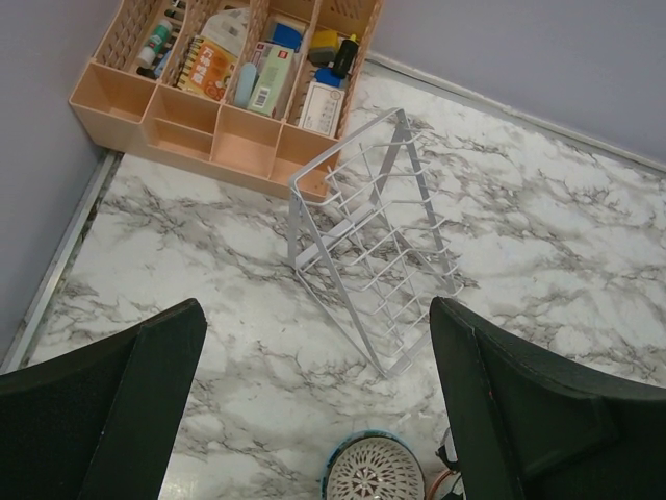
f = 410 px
Distance of the spot at pixel (122, 338) from the lens?
1: 180 mm 2: 314 mm 3: 550 mm 4: 103 mm
4
Distance of the spot at pixel (504, 185) from the lens?
1: 689 mm 2: 481 mm 3: 336 mm
1
Distance of the orange slotted organizer at pixel (229, 83) from the lens?
1: 1396 mm 2: 535 mm 3: 2254 mm 4: 864 mm
2
Distance of the spot at pixel (644, 191) from the lens?
1: 2349 mm 2: 763 mm 3: 1339 mm 4: 4122 mm
2
Distance of the spot at pixel (420, 401) from the lens?
1: 549 mm 2: 822 mm
1
